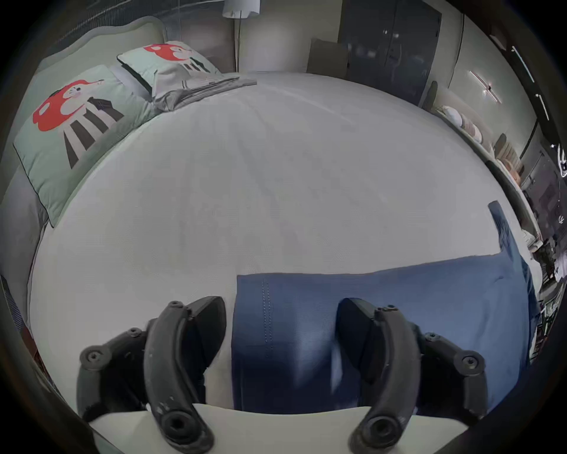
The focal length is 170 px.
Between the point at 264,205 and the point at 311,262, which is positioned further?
the point at 264,205

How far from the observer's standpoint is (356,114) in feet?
0.975

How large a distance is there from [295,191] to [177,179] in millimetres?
131

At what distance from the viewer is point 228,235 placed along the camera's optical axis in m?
0.125

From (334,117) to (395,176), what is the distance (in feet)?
0.573

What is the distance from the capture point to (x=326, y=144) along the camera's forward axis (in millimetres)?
203

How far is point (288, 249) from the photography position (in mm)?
121

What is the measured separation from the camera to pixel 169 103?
299 millimetres

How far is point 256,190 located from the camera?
0.151 m

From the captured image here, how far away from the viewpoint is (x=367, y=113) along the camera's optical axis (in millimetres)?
316

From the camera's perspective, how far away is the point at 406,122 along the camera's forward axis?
0.341 meters

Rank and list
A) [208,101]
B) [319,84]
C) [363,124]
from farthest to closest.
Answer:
[319,84], [208,101], [363,124]

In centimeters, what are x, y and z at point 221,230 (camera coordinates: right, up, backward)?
(-5.0, -0.3, -12.7)

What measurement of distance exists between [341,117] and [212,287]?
0.345 metres

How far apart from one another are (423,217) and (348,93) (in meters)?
0.536

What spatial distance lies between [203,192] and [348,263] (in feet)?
0.470

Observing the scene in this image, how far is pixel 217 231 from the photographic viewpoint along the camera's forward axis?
0.127 meters

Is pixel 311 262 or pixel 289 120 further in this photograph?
pixel 289 120

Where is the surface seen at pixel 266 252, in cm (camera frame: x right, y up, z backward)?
(-1.3, -1.8, -11.9)

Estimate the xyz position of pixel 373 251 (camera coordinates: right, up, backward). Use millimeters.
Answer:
(72, -20, -122)

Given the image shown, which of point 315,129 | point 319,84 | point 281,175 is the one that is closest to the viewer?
point 281,175

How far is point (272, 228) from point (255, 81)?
1.914ft

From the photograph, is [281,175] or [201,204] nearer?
[201,204]
